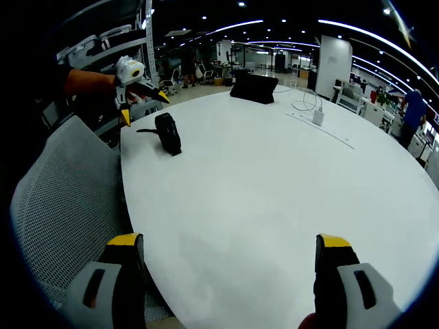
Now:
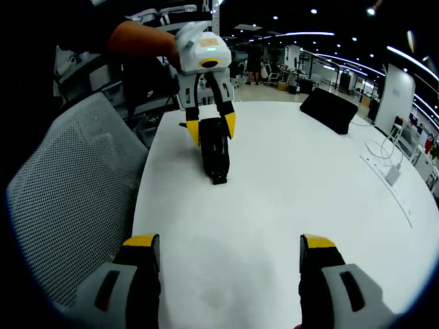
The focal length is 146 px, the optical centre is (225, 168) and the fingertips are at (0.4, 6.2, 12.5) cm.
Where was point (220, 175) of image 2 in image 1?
[176, 150]
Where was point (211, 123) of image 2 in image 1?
[161, 116]
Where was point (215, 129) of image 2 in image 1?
[165, 119]
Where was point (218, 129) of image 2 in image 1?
[167, 119]
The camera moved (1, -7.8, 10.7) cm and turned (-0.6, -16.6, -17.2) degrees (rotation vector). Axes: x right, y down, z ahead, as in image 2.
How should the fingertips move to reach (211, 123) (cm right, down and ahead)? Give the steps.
In image 1: (161, 116)
Lens distortion: too large to triangulate
Depth by eye ≈ 22.7 cm
Right of the camera ≈ -2.2 cm
Down from the camera ≈ -7.4 cm
From the fingertips = (right, down, depth) - fingertips = (-2.2, -7.4, 22.7) - (0.4, 6.2, 12.5) = (-2.6, -13.6, 10.2) cm
Between the fingers? no
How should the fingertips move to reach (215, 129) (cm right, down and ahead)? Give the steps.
In image 1: (165, 119)
Lens distortion: too large to triangulate
Depth by eye ≈ 22.2 cm
Right of the camera = (x - centre x) × depth / focal length = (215 - 225) × 22.2 / 146 = -1.5 cm
Down from the camera = (y - centre y) × depth / focal length = (129 - 168) × 22.2 / 146 = -5.9 cm
From the fingertips = (right, down, depth) - fingertips = (-1.5, -5.9, 22.2) - (0.4, 6.2, 12.5) = (-1.9, -12.1, 9.7) cm
Between the fingers? no
